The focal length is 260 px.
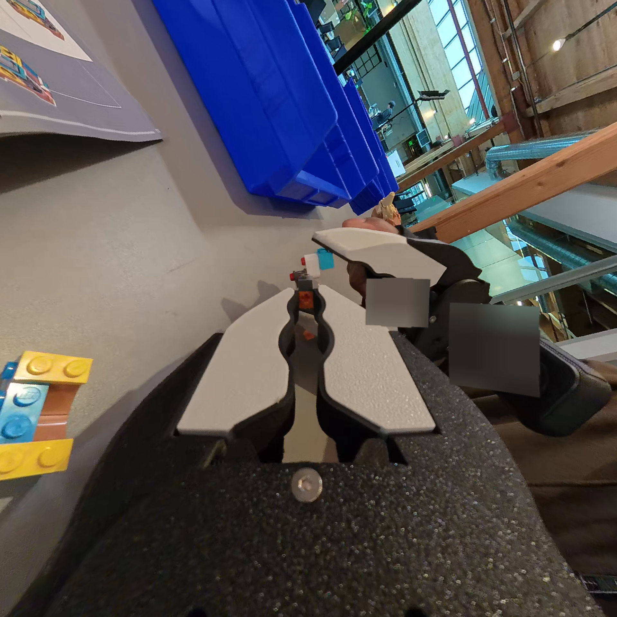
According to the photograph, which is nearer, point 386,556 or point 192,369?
point 386,556

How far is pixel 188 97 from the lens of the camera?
0.224 metres

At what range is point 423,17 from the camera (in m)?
4.715

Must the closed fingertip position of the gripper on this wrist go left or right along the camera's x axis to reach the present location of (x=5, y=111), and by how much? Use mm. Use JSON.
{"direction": "left", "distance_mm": 88}

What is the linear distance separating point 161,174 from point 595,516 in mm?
411

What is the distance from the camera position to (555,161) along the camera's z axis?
1.319 m

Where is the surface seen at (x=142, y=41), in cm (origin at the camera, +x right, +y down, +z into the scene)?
(-12.9, -20.7, 20.1)

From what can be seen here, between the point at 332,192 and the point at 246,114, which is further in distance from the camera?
the point at 332,192

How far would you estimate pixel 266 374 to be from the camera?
0.078 m

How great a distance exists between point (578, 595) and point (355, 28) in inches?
277.67

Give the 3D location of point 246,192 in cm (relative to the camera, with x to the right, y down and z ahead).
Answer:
(-5.9, -11.1, 24.7)

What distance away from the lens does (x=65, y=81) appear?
0.120 meters

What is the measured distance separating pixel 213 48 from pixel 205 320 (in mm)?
237

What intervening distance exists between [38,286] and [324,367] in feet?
0.362

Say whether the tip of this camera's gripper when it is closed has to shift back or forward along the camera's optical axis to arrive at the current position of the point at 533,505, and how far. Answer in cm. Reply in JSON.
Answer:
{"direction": "back", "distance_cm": 9.3}

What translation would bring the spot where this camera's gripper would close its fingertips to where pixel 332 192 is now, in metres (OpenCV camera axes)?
(0.031, -0.133, 0.173)

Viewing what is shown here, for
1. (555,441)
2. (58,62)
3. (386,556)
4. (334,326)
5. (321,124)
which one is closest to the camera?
(386,556)

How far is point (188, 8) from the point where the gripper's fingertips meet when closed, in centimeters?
27.3

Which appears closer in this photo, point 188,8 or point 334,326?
point 334,326

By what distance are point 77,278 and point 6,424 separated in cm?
6.2

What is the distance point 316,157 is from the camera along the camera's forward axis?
1.291 ft

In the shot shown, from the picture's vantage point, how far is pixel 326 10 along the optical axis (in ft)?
15.578

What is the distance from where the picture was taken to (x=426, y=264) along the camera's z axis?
0.547 feet

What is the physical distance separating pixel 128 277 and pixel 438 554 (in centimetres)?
14.7

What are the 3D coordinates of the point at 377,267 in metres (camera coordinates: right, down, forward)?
(0.042, -0.025, 0.158)

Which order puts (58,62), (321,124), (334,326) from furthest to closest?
(321,124) > (58,62) > (334,326)

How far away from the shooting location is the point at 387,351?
0.087 metres
